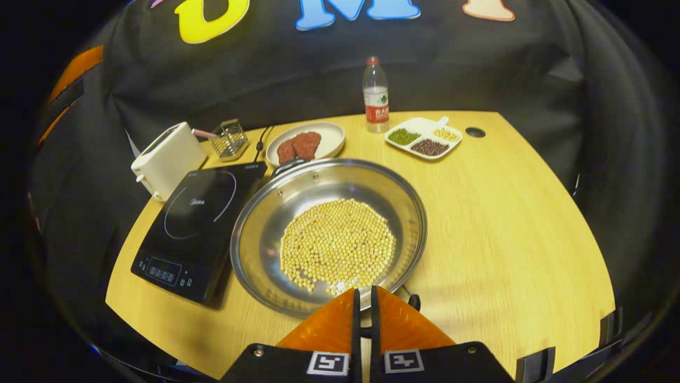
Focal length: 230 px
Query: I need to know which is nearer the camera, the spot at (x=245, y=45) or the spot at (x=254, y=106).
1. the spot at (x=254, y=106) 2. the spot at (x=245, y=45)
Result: 2.
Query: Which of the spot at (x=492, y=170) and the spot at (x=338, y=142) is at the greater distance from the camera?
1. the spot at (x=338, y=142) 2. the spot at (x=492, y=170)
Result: 1.
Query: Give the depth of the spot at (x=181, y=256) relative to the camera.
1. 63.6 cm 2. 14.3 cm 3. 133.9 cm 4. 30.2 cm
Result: 4.
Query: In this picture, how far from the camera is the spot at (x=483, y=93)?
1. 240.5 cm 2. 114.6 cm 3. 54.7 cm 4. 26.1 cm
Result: 3.
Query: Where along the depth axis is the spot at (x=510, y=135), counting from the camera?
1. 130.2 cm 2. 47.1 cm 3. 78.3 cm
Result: 2.
